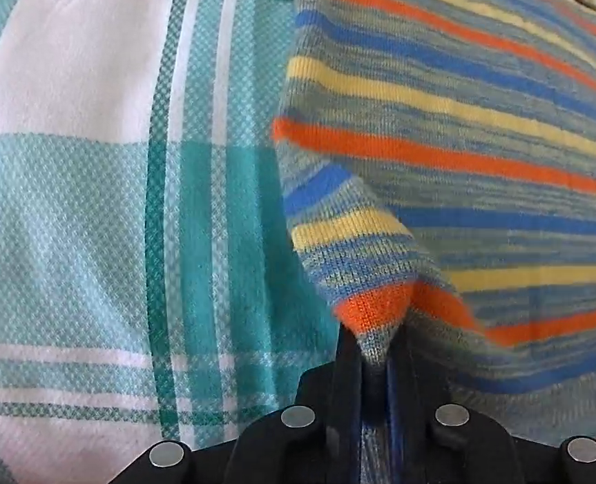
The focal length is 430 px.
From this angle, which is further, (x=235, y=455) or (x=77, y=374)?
(x=77, y=374)

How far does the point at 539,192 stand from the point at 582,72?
122 mm

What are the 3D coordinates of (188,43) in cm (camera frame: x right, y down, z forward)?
(-4.6, -7.7, 15.2)

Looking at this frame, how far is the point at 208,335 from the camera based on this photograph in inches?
5.36

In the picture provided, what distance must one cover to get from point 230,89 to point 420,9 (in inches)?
4.35

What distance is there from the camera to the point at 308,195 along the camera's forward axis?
121 mm

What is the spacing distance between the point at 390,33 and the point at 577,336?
0.532 feet

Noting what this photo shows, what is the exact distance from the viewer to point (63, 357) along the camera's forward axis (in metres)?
0.125

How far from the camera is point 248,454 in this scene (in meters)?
0.067

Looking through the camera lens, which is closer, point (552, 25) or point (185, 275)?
point (185, 275)

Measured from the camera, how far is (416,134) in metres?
0.165

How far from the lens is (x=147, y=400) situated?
0.132 m

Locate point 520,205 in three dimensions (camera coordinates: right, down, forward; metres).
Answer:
(0.098, -0.016, 0.171)

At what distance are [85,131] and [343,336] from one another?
111 mm

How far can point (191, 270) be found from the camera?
0.137 m

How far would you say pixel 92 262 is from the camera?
0.424 ft

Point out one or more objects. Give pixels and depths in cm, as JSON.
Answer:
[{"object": "teal-and-white checked bedsheet", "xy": [50, 94], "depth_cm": 13.3}, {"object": "small striped sweater", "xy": [485, 90], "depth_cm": 18.4}]

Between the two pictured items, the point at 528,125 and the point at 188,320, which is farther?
the point at 528,125
